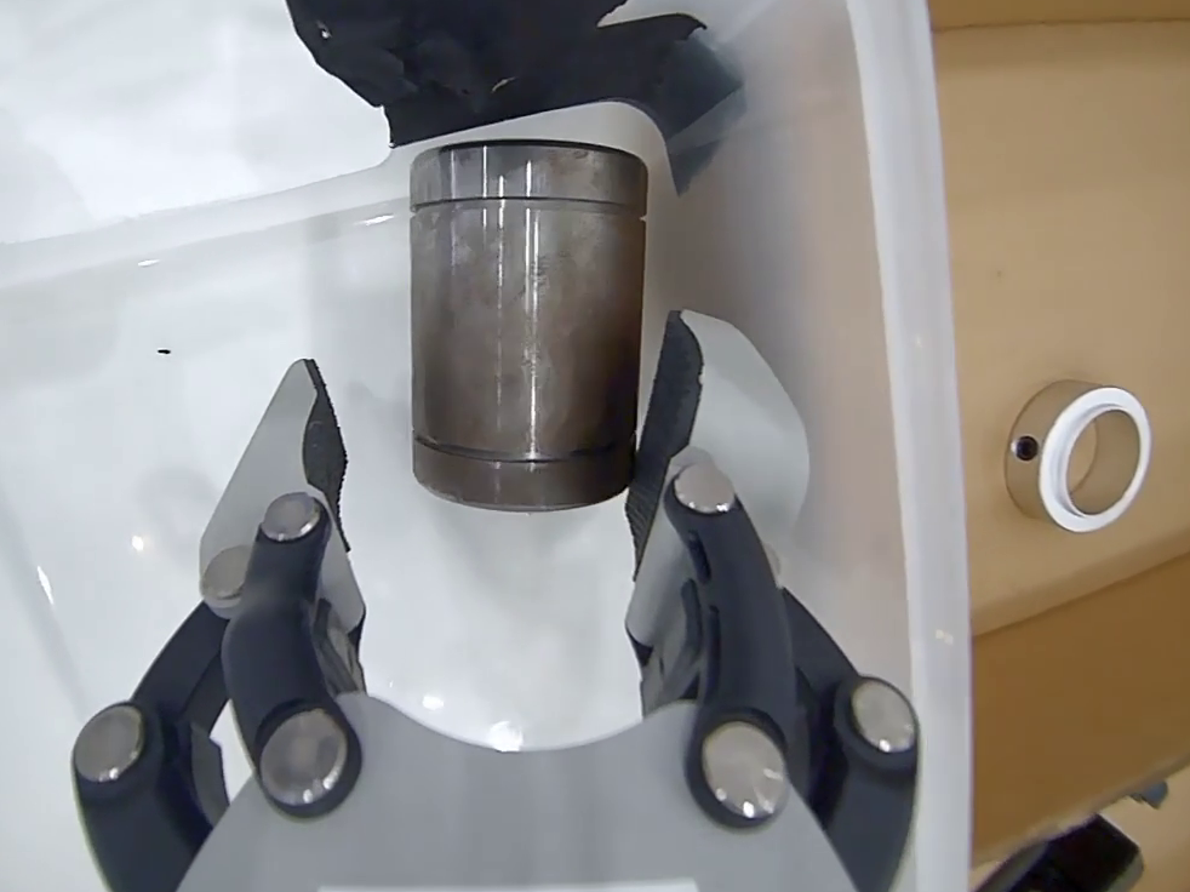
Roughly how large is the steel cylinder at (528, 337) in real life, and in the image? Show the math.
Actual span ≈ 6.8 cm
Edge pixels: (528, 143), (528, 509)
Span in the image = 509 - 143 = 366 px
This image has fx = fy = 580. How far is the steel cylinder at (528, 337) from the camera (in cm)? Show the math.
Depth = focal length × actual span / span in the image = 580 × 6.8 / 366 = 10.8 cm
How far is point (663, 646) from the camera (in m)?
0.084
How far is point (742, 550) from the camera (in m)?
0.079
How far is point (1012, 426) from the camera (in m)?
0.186
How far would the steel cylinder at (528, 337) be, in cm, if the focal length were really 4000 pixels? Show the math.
Depth = focal length × actual span / span in the image = 4000 × 6.8 / 366 = 74.3 cm
